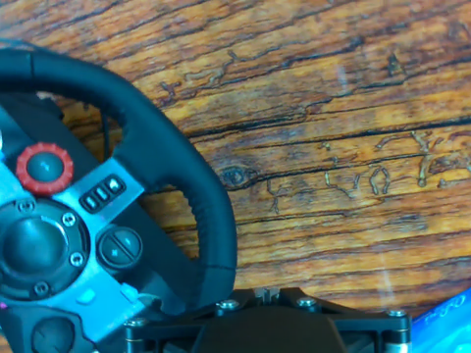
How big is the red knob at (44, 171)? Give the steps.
Actual span ≈ 3.6 cm
Opposite edges: (44, 143), (44, 195)
Span in pixels = 195 - 143 = 52 px
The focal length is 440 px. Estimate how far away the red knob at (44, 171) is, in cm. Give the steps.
Distance = focal length × actual span / span in pixels = 440 × 3.6 / 52 = 30.5 cm
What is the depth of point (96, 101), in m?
0.33
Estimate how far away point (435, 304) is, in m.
0.44
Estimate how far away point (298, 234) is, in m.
0.45
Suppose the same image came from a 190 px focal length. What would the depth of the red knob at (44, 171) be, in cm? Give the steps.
Distance = focal length × actual span / span in pixels = 190 × 3.6 / 52 = 13.2 cm
